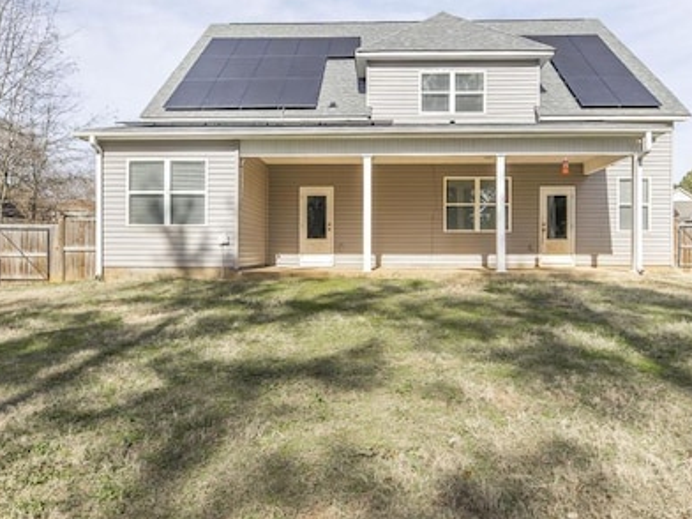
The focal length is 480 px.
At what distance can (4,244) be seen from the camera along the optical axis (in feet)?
37.1

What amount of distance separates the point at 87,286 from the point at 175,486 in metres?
8.46

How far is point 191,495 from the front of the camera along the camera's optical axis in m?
2.71

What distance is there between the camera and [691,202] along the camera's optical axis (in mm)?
44143

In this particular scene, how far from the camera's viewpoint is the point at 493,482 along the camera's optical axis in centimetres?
270

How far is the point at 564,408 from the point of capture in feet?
11.8

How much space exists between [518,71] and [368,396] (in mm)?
10332

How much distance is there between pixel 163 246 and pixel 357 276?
4.36 m

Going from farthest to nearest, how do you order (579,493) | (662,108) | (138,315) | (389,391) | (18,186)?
(18,186), (662,108), (138,315), (389,391), (579,493)

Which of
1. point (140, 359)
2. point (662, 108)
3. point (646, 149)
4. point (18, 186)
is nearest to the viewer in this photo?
point (140, 359)

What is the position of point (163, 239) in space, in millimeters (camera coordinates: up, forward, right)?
(464, 10854, -4020)

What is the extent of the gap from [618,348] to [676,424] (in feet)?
6.13

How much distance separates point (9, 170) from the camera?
16.9m

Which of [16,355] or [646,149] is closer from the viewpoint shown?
[16,355]

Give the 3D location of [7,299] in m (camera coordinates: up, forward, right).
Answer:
(-0.71, 9.08, -6.11)

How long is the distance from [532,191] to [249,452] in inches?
438

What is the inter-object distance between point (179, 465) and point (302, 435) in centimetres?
79

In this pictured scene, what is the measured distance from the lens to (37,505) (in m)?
2.68

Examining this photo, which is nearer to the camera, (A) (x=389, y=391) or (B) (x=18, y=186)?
(A) (x=389, y=391)

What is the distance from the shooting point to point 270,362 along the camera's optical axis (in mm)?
4958

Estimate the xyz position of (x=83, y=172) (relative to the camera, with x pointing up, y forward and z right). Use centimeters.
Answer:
(356, 1991, -1054)

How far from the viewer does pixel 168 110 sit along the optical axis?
1235 centimetres

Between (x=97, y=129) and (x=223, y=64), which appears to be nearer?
(x=97, y=129)
